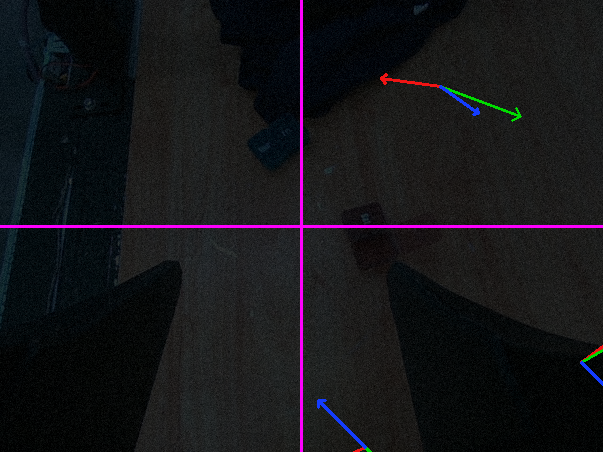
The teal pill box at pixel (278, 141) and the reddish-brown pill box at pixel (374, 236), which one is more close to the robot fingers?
reddish-brown pill box

